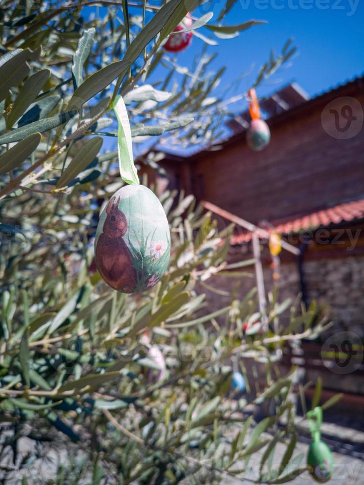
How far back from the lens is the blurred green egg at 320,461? 0.740 m
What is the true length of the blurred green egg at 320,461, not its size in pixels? 0.054 m
